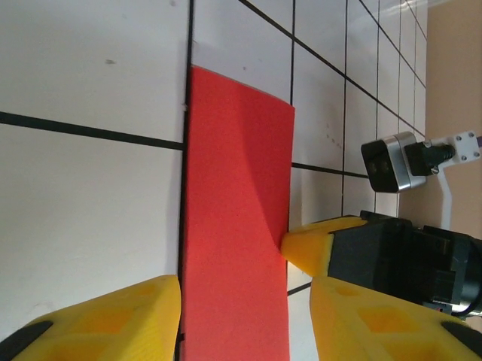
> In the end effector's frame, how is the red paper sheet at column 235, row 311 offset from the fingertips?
0.4 cm left, 8.0 cm down and 5.9 cm forward.
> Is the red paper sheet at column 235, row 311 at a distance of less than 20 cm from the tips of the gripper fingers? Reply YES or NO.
YES.
